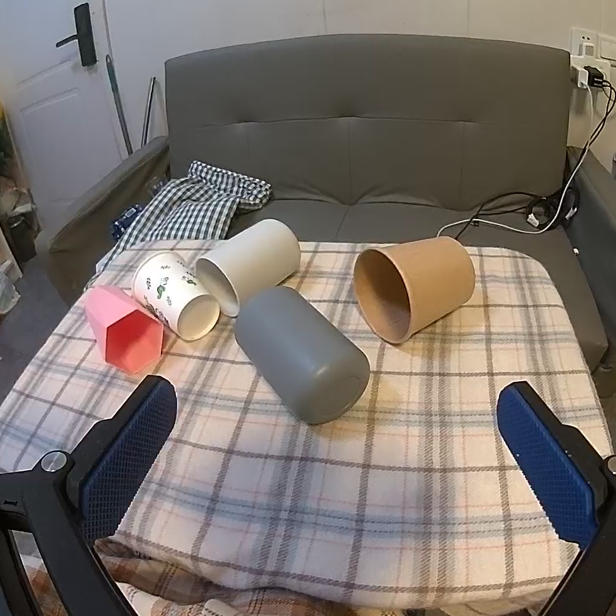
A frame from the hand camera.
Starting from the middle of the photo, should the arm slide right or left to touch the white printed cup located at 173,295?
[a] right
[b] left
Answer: [b]
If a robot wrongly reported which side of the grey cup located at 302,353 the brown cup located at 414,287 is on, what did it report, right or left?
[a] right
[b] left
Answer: [b]
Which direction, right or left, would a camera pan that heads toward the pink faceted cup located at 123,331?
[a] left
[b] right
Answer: [a]
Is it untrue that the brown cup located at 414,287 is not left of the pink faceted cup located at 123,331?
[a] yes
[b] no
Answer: [b]
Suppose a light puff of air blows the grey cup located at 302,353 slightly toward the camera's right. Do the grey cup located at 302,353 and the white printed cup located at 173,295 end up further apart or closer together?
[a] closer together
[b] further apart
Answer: [b]
